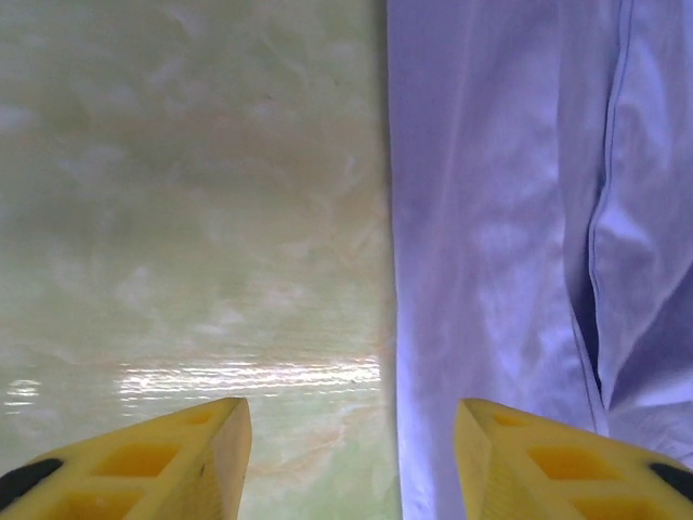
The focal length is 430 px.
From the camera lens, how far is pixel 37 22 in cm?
11.5

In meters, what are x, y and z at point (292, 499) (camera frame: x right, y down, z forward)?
(-0.022, 0.101, 0.177)

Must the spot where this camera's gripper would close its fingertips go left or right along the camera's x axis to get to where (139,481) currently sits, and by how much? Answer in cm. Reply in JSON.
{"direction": "left", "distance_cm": 3.1}

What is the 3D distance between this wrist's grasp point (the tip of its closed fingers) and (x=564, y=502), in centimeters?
4.8

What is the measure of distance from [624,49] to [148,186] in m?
0.200

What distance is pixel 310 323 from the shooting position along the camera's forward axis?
16.3 centimetres

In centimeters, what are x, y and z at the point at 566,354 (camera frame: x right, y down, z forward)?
(10.9, 4.7, 21.0)

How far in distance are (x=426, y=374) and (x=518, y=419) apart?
11.1 cm

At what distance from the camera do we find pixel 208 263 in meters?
0.145

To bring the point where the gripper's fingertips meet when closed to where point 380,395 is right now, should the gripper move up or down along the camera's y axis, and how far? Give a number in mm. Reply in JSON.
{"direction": "down", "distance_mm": 29}

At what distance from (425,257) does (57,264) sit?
12.9 centimetres

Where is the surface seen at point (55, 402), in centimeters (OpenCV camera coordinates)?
(-9.4, 4.6, 13.6)

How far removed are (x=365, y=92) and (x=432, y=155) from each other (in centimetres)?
3.6

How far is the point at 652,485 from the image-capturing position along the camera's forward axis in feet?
0.192

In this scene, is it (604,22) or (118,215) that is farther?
(604,22)

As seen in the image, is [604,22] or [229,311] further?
[604,22]

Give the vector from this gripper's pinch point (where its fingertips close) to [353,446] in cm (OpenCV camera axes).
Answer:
(0.2, 5.1, 8.7)

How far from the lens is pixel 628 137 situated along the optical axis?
0.632ft

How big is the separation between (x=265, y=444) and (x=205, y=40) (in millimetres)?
146

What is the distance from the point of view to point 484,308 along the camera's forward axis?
0.191 meters

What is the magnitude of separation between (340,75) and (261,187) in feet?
0.157

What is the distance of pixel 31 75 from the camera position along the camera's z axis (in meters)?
0.116

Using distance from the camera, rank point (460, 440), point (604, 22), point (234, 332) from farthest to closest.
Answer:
point (604, 22) → point (234, 332) → point (460, 440)

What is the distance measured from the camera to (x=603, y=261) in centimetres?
20.1

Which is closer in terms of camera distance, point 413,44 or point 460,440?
point 460,440

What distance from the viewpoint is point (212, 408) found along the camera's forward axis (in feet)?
0.273

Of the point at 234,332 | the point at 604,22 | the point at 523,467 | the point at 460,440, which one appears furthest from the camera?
the point at 604,22
